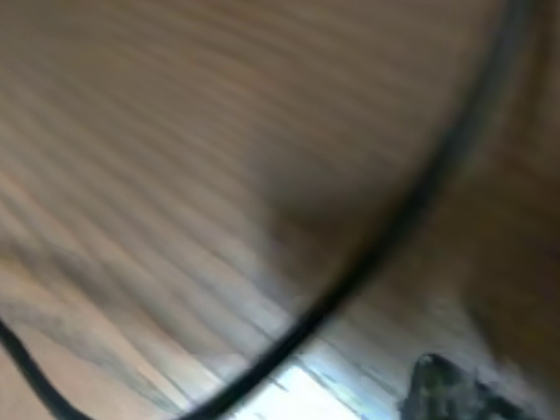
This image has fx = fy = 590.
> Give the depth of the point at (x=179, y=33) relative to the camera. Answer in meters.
I'd say 0.152 meters.
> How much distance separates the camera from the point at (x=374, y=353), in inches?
5.1 inches.
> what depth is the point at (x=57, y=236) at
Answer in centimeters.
Looks like 16.9 centimeters.
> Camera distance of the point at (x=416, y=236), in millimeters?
Somewhere near 126 millimeters.
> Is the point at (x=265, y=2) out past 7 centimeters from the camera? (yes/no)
yes
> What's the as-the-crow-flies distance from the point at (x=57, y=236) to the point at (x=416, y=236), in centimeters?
Best guess: 10.3 centimeters.
